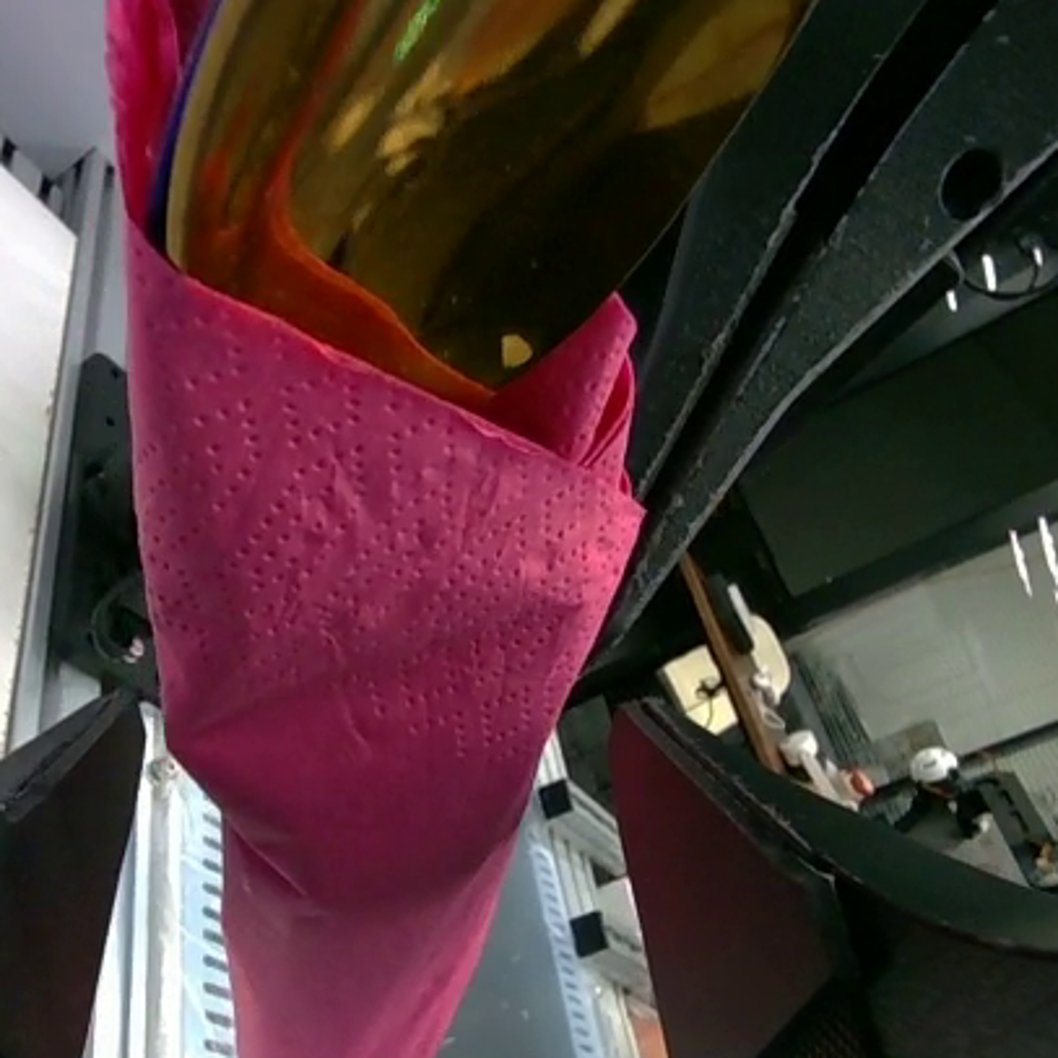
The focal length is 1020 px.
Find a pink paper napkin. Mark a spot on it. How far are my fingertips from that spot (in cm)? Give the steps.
Where the fingertips would meet: pixel (374, 723), depth ≈ 14.9 cm
Pink paper napkin: pixel (380, 565), depth ≈ 9.9 cm
Forward = object depth - fingertip depth = 9.9 - 14.9 = -5.0 cm
Right of the fingertips ≈ 0.2 cm
Down from the fingertips ≈ -2.1 cm
Distance = sqrt(forward^2 + right^2 + down^2) = sqrt((-5.0)^2 + 0.2^2 + (-2.1)^2) = 5.4 cm
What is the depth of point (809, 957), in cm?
8.1
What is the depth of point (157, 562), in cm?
9.8
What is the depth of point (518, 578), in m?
0.106
